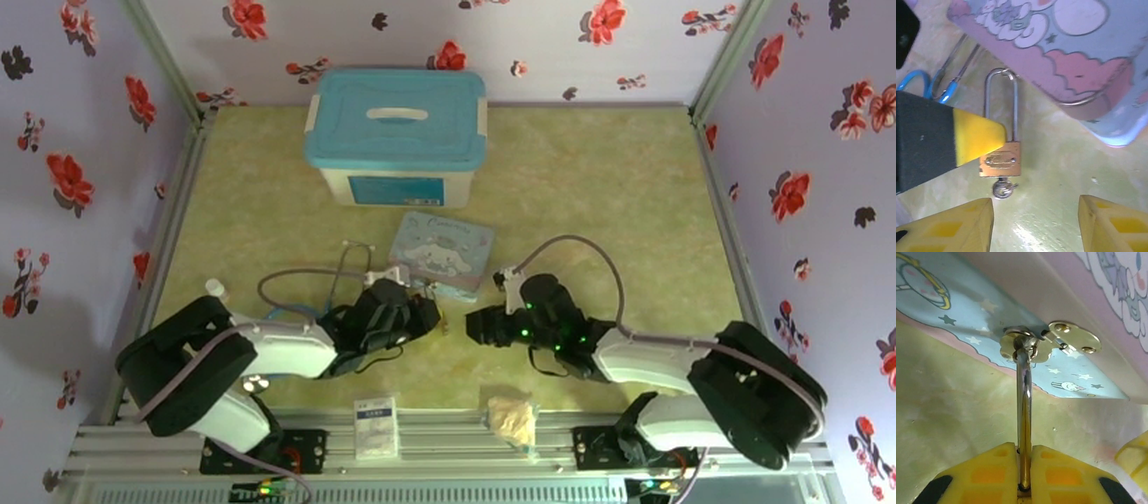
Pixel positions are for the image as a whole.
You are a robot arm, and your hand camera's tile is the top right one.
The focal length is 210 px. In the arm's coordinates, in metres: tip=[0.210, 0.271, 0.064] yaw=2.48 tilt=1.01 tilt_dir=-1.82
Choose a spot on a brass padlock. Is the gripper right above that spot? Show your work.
Brass padlock: at (1000, 160)
Spot straight below the gripper: (1080, 211)
Error right in the image ≈ -0.042 m
Error up in the image ≈ 0.034 m
Image right, in the arm's axes = (cos(yaw), sin(yaw)) = (cos(2.48), sin(2.48)) = (-0.789, 0.614)
Image up, in the arm's axes = (-sin(yaw), cos(yaw)) = (-0.614, -0.789)
Move = error right × image right + error up × image up = -0.042 × (-0.789, 0.614) + 0.034 × (-0.614, -0.789) = (0.012, -0.053) m
Target = tip + move = (0.210, 0.271) + (0.012, -0.053) = (0.222, 0.218) m
Distance to move = √(0.012² + (-0.053)²) = 0.054 m
Lined up (within 0.02 m)? 0.054 ≥ 0.02, so no
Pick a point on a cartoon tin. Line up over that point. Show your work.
Cartoon tin: at (1083, 47)
Spot straight below the gripper: (1080, 211)
Error right in the image ≈ 0.039 m
Error up in the image ≈ 0.056 m
Image right, in the arm's axes = (cos(yaw), sin(yaw)) = (cos(2.48), sin(2.48)) = (-0.789, 0.614)
Image up, in the arm's axes = (-sin(yaw), cos(yaw)) = (-0.614, -0.789)
Move = error right × image right + error up × image up = 0.039 × (-0.789, 0.614) + 0.056 × (-0.614, -0.789) = (-0.065, -0.020) m
Target = tip + move = (0.210, 0.271) + (-0.065, -0.020) = (0.145, 0.251) m
Distance to move = √((-0.065)² + (-0.020)²) = 0.068 m
Lined up to begin with (within 0.02 m)? 0.068 ≥ 0.02, so no
